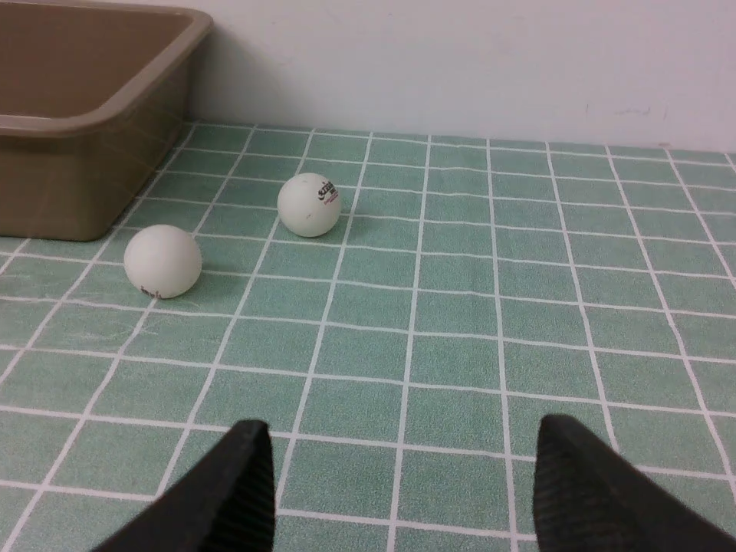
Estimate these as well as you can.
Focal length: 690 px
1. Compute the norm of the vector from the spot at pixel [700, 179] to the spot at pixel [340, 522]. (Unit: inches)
About 15.9 inches apart.
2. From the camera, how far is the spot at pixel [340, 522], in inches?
The depth is 10.7 inches.
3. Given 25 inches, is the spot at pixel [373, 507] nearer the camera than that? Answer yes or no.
Yes.
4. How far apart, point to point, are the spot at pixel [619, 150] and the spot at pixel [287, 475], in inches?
It's about 16.1 inches.
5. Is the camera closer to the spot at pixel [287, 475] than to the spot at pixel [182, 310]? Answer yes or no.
Yes.
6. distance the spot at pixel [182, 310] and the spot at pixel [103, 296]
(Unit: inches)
I get 1.8 inches.
